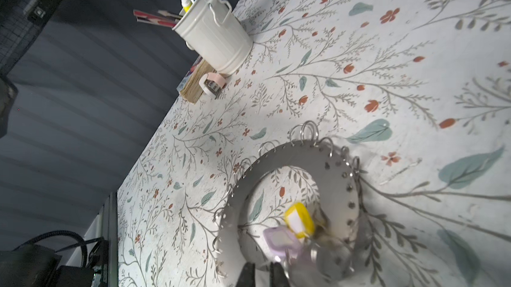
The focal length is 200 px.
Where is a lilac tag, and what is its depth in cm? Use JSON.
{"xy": [280, 240], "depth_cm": 14.8}
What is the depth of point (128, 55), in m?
0.549
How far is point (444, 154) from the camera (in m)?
0.125
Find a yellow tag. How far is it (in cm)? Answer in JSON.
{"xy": [300, 220], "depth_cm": 13.9}
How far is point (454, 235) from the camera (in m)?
0.107
